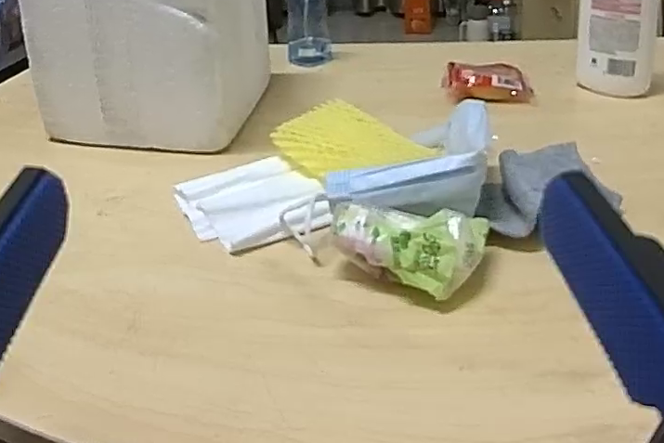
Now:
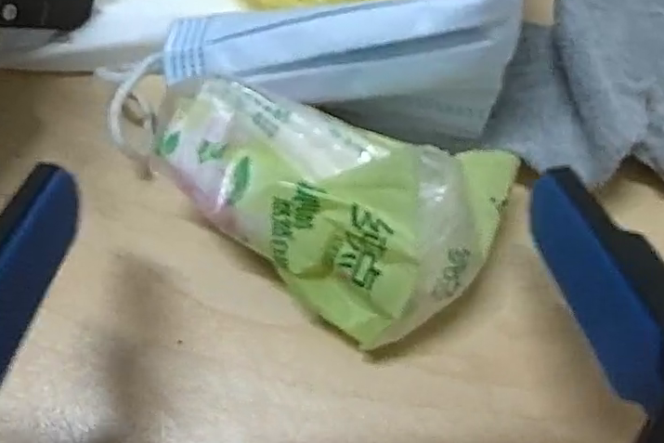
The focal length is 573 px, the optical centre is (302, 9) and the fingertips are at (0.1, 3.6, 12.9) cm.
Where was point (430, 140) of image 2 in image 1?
[452, 209]
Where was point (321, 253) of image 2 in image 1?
[413, 257]
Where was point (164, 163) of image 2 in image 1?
[338, 238]
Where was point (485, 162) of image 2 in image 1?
[476, 221]
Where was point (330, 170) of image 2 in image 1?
[411, 225]
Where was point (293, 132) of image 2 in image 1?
[392, 217]
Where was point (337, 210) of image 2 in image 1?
[417, 237]
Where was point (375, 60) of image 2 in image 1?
[425, 183]
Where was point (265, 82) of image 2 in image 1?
[378, 196]
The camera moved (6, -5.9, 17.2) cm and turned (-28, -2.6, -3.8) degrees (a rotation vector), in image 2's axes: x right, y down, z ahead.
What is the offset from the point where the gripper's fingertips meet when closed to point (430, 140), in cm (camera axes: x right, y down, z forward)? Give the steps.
Match in image 1: (452, 209)
Lens distortion: too large to triangulate
Depth by eye ≈ 15.1 cm
Right of the camera ≈ 3.5 cm
Down from the camera ≈ 3.6 cm
From the fingertips = (right, down, depth) - fingertips = (3.5, 3.6, 15.1) - (0.1, 3.6, 12.9) = (3.4, 0.0, 2.2) cm
Between the fingers? no
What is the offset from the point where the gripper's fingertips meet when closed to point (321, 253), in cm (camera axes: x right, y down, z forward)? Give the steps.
Match in image 1: (413, 257)
Lens distortion: too large to triangulate
Depth by eye ≈ 10.9 cm
Right of the camera ≈ 0.4 cm
Down from the camera ≈ 5.0 cm
From the fingertips = (right, down, depth) - fingertips = (0.4, 5.0, 10.9) - (0.1, 3.6, 12.9) = (0.3, 1.4, -2.0) cm
Between the fingers? yes
